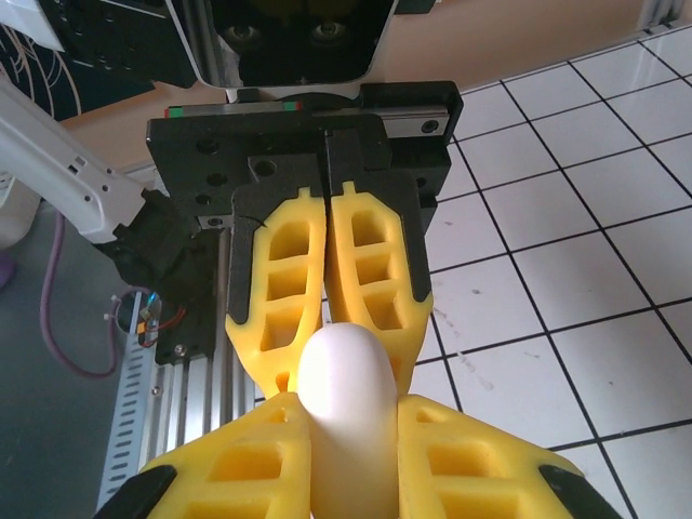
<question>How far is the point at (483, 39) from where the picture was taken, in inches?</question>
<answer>26.1</answer>
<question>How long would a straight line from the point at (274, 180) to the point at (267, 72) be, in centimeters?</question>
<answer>3.0</answer>
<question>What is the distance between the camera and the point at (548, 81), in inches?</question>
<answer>24.2</answer>
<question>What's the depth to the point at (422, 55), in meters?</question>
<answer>0.667</answer>
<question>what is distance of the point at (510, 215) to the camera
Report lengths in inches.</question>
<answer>19.5</answer>
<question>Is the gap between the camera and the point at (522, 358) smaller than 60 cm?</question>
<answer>yes</answer>
